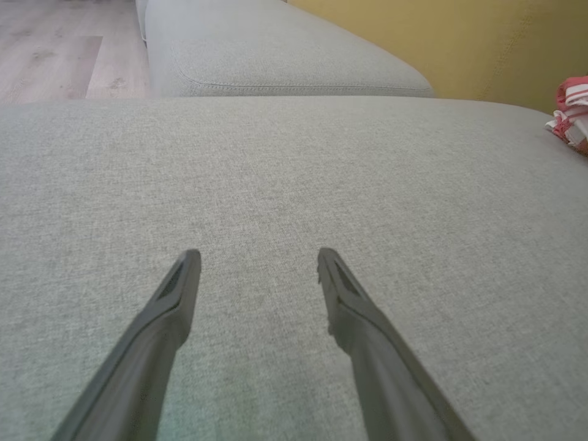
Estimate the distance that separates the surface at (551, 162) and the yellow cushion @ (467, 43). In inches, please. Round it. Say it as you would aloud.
eighteen inches
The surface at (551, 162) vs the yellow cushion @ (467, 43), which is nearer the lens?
the surface at (551, 162)
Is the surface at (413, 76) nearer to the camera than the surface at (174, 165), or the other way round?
the surface at (174, 165)
